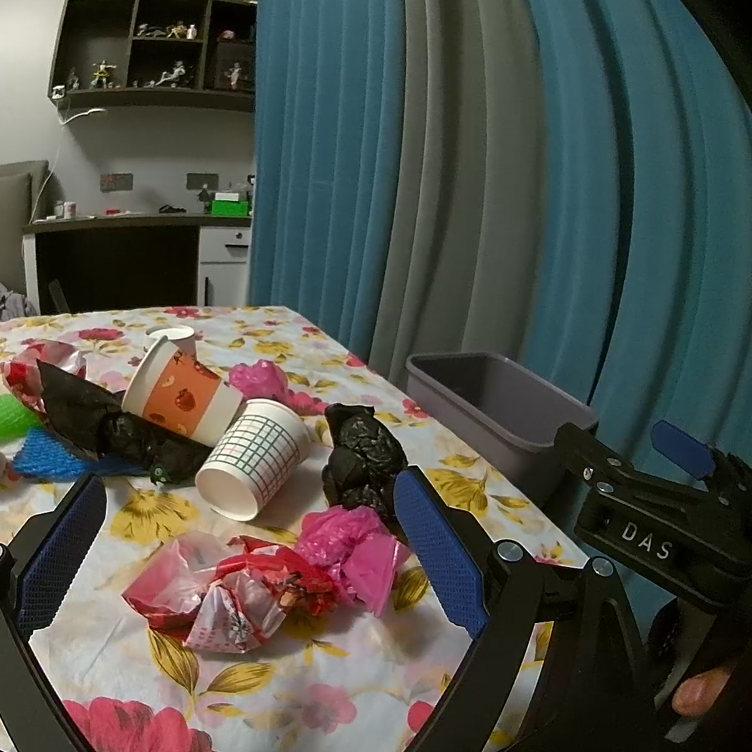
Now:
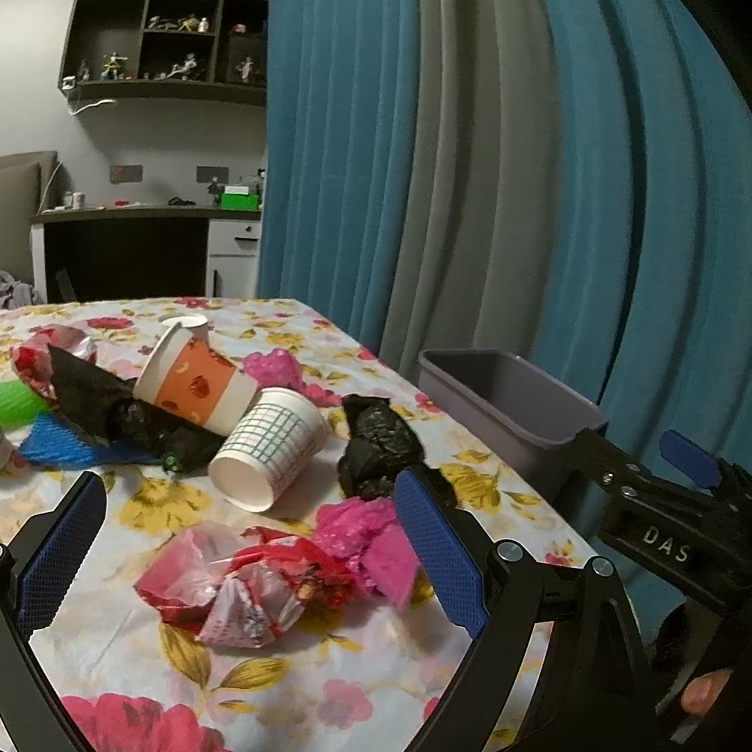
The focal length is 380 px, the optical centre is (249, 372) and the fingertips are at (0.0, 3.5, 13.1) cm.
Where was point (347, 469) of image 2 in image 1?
[332, 478]
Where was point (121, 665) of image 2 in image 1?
[114, 670]
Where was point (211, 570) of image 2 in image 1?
[196, 578]
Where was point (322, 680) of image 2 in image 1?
[307, 684]
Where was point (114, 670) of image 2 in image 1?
[107, 675]
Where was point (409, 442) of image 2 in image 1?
[391, 451]
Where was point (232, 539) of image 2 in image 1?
[218, 548]
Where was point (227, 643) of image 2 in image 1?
[212, 649]
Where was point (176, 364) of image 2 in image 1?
[162, 378]
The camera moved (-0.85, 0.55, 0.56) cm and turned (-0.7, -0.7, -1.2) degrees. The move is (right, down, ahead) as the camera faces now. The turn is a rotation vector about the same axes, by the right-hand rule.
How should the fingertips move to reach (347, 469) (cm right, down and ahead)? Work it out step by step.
In image 1: (332, 478)
Lens distortion: too large to triangulate
Depth by eye ≈ 26.0 cm
Right of the camera ≈ 7.0 cm
Down from the camera ≈ 6.9 cm
From the fingertips = (right, down, depth) - fingertips = (7.0, 6.9, 26.0) - (0.0, 3.5, 13.1) = (7.0, 3.4, 12.9) cm
Is that point where the fingertips would close? no
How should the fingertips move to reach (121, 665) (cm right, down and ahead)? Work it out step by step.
In image 1: (114, 670)
Lens distortion: too large to triangulate
Depth by eye ≈ 14.4 cm
Right of the camera ≈ -6.6 cm
Down from the camera ≈ 15.1 cm
From the fingertips = (right, down, depth) - fingertips = (-6.6, 15.1, 14.4) - (0.0, 3.5, 13.1) = (-6.6, 11.6, 1.3) cm
Is that point where the fingertips would close? no
